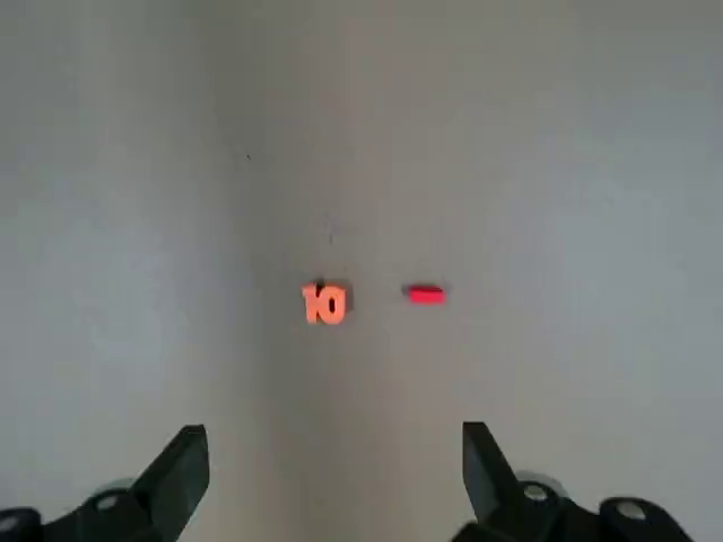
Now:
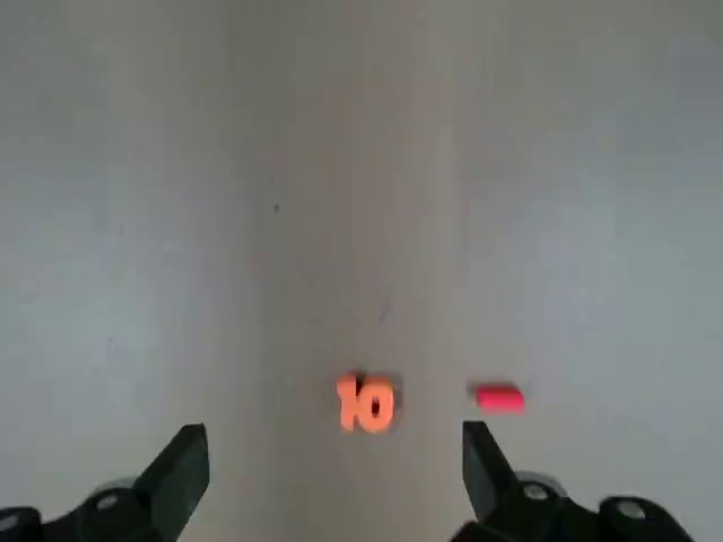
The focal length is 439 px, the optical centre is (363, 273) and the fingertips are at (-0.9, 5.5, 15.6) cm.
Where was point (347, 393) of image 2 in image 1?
[309, 294]
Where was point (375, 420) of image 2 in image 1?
[332, 314]
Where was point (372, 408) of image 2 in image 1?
[329, 305]
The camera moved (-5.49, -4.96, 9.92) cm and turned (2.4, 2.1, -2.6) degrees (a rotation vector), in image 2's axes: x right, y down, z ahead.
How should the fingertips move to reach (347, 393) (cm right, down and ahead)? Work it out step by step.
In image 1: (309, 294)
Lens distortion: small
Corrected for the turn = (309, 294) rotated by (-2.4, -2.1, 2.6) degrees = (291, 310)
Parallax in y = 310 − 393 = -83 px
Pixels from centre = 310 − 273 = 37 px
Depth = (focal length × move down − pixels from centre × move ahead) ÷ parallax = (439 × (-4.96) − 37 × 9.92) ÷ (-83) = (-2177.44 − 367.04) ÷ (-83) = -2544.48 ÷ (-83) = 30.7 cm
Right of the camera = (x − centre x) × depth ÷ focal length = (347 − 363) × 30.7 ÷ 439 = -1.1 cm
Down from the camera = (y − centre y) × depth ÷ focal length = (393 − 273) × 30.7 ÷ 439 = 8.4 cm
Offset = (right, down, depth) − fingertips = (-1.1, 8.4, 30.7) − (-0.9, 5.5, 15.6) = (-0.2, 2.9, 15.1) cm
Between the fingers? no
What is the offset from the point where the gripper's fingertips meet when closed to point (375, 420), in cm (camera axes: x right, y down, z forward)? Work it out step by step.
In image 1: (332, 314)
Lens distortion: small
Corrected for the turn = (332, 314) rotated by (-2.4, -2.1, 2.6) degrees = (313, 331)
Parallax in y = 331 − 420 = -89 px
Pixels from centre = 331 − 273 = 58 px
Depth = (focal length × move down − pixels from centre × move ahead) ÷ parallax = (439 × (-4.96) − 58 × 9.92) ÷ (-89) = (-2177.44 − 575.36) ÷ (-89) = -2752.8 ÷ (-89) = 30.9 cm
Right of the camera = (x − centre x) × depth ÷ focal length = (375 − 363) × 30.9 ÷ 439 = 0.8 cm
Down from the camera = (y − centre y) × depth ÷ focal length = (420 − 273) × 30.9 ÷ 439 = 10.3 cm
Offset = (right, down, depth) − fingertips = (0.8, 10.3, 30.9) − (-0.9, 5.5, 15.6) = (1.7, 4.8, 15.3) cm
Between the fingers? no
